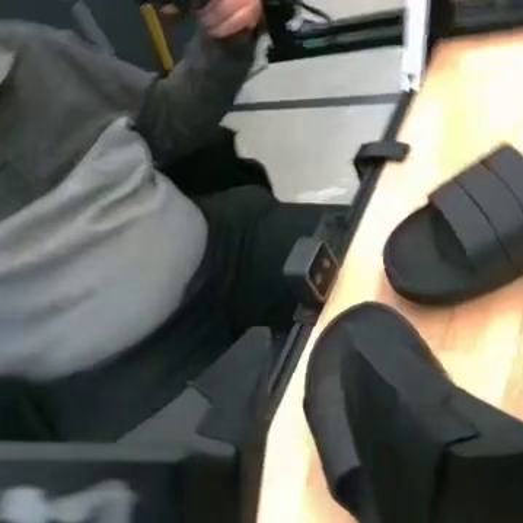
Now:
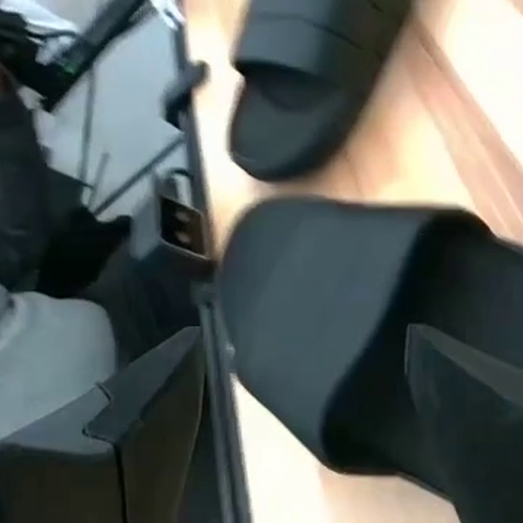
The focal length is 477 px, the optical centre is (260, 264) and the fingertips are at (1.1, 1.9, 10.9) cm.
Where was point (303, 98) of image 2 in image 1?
[455, 258]
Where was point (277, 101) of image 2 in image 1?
[438, 243]
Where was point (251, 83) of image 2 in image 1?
[428, 213]
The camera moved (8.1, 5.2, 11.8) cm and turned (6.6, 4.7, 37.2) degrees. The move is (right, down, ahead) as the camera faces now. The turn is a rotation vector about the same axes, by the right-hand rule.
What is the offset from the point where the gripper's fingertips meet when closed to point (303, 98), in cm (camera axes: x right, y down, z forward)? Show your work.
Same point in image 1: (455, 258)
Lens distortion: small
Corrected for the turn = (455, 258) rotated by (-6.6, -4.7, -37.2) degrees = (387, 208)
Parallax in y = 208 - 98 = 110 px
Pixels from centre = 208 - 264 = -56 px
Depth = (focal length * move down - pixels from centre * move ahead) / parallax = (477 * 5.2 - (-56) * 11.8) / 110 = (2480.4 - (-660.8)) / 110 = 3141.2 / 110 = 28.6 cm
Right of the camera = (x - centre x) * depth / focal length = (303 - 260) * 28.6 / 477 = 2.6 cm
Down from the camera = (y - centre y) * depth / focal length = (98 - 264) * 28.6 / 477 = -10.0 cm
Offset = (right, down, depth) - fingertips = (2.6, -10.0, 28.6) - (1.1, 1.9, 10.9) = (1.5, -11.9, 17.7) cm
Is that point where the fingertips would close? no
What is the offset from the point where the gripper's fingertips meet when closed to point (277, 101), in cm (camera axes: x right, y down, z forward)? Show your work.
Same point in image 1: (438, 243)
Lens distortion: small
Corrected for the turn = (438, 243) rotated by (-6.6, -4.7, -37.2) degrees = (366, 206)
Parallax in y = 206 - 101 = 105 px
Pixels from centre = 206 - 264 = -58 px
Depth = (focal length * move down - pixels from centre * move ahead) / parallax = (477 * 5.2 - (-58) * 11.8) / 105 = (2480.4 - (-684.4)) / 105 = 3164.8 / 105 = 30.1 cm
Right of the camera = (x - centre x) * depth / focal length = (277 - 260) * 30.1 / 477 = 1.1 cm
Down from the camera = (y - centre y) * depth / focal length = (101 - 264) * 30.1 / 477 = -10.3 cm
Offset = (right, down, depth) - fingertips = (1.1, -10.3, 30.1) - (1.1, 1.9, 10.9) = (0.0, -12.2, 19.2) cm
Is that point where the fingertips would close? no
